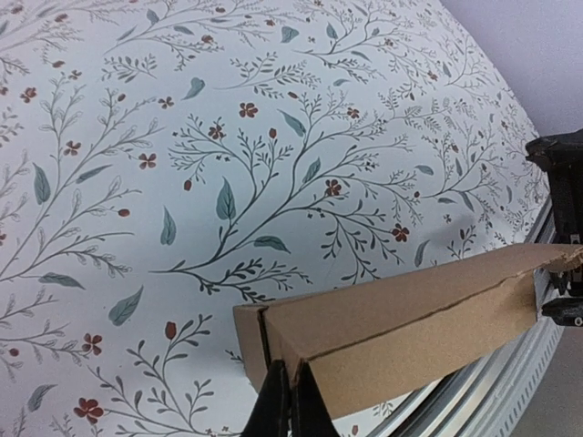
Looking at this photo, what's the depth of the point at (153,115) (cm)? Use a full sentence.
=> From the lens, the point at (153,115) is about 22.0 cm away.
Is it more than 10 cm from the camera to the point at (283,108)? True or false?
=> true
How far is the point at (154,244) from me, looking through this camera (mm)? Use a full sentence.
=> The z-distance from the camera to the point at (154,244) is 193 mm.
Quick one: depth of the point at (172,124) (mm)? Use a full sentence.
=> The point at (172,124) appears at a camera distance of 223 mm.
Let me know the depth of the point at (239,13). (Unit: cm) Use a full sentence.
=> The range from the camera to the point at (239,13) is 28.5 cm.
